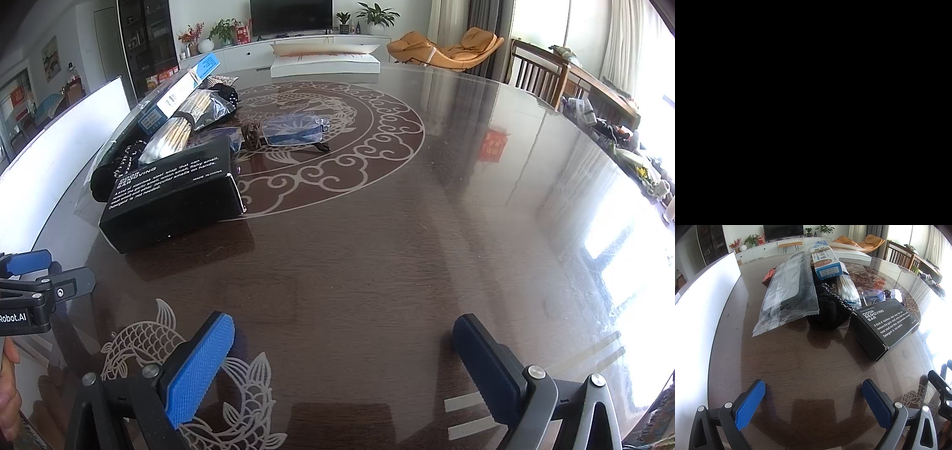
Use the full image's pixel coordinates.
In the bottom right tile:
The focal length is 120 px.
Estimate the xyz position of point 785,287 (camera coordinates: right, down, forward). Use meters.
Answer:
(-0.041, -0.076, 0.159)

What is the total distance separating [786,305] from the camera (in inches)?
5.65

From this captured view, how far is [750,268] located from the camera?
1.123 feet

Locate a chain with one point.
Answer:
(842, 301)

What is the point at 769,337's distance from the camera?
147 mm

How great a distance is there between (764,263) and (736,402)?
18.46 inches

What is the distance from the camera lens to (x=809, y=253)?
19.0 centimetres

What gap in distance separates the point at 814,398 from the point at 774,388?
0.044 metres

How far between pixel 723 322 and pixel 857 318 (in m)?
0.225

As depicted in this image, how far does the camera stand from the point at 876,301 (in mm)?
182

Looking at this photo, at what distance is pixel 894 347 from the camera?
5.36 inches

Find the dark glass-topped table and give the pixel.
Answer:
[797, 368]

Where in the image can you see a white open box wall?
(703, 311)

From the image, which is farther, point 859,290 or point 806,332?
point 859,290

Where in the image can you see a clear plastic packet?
(787, 293)

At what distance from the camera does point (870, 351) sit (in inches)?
4.84

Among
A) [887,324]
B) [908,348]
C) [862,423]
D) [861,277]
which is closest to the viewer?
[862,423]

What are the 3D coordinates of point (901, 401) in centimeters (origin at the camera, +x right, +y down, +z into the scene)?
(10.8, 7.4, 9.4)

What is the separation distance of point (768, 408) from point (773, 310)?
0.121 m

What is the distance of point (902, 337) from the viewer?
0.105 metres

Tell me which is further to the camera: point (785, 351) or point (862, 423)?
point (785, 351)
